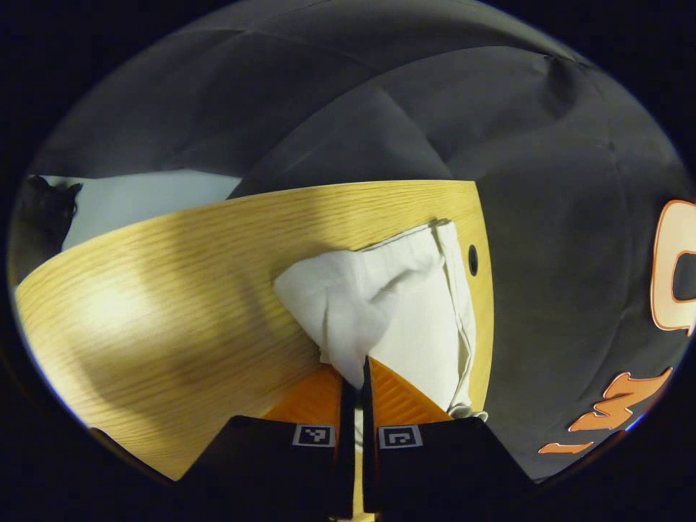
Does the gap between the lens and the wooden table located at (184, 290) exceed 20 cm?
Nope.

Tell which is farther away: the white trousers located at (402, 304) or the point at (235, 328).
white trousers located at (402, 304)

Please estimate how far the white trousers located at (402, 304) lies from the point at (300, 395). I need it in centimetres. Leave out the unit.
10.9

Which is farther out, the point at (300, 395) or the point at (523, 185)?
point at (523, 185)

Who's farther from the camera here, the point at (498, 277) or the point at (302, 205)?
point at (498, 277)

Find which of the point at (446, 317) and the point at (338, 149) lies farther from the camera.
point at (338, 149)

